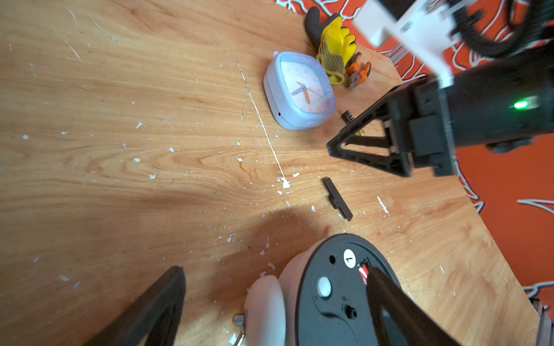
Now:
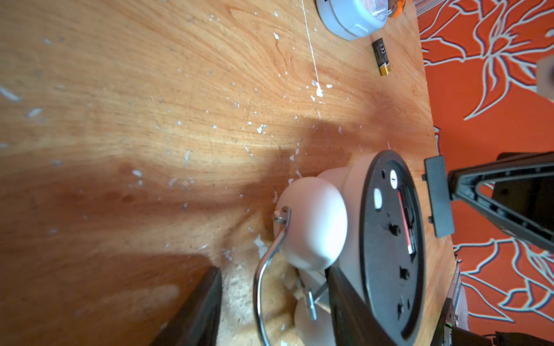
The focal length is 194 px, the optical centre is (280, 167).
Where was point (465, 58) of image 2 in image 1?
hidden
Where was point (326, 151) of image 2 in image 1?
[299, 234]
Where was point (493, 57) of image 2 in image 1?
hidden
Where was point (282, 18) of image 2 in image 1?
[244, 144]
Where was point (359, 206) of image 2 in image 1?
[296, 303]
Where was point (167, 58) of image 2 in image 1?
[155, 216]
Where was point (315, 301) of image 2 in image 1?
out of view
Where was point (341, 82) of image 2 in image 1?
[309, 165]
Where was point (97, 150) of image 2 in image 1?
[109, 298]
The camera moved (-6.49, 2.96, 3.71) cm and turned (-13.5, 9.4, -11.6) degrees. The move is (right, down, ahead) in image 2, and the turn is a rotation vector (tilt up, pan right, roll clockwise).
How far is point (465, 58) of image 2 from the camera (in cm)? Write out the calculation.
In image 1: hidden, so can't triangulate
Estimated depth ≈ 55.3 cm
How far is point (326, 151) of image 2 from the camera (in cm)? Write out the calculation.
In image 1: (299, 234)
Lens distortion: small
With the camera's turn undone = (299, 234) rotated by (13.5, -9.4, 11.6) degrees = (258, 185)
Parallax in x = 258 - 326 = -68 px
Pixels from centre = 258 - 280 = -22 px
Depth = (focal length × move right - pixels from centre × move ahead) / parallax = (194 × (-6.49) - (-22) × 3.71) / (-68) = (-1259.06 - (-81.62)) / (-68) = -1177.44 / (-68) = 17.3 cm
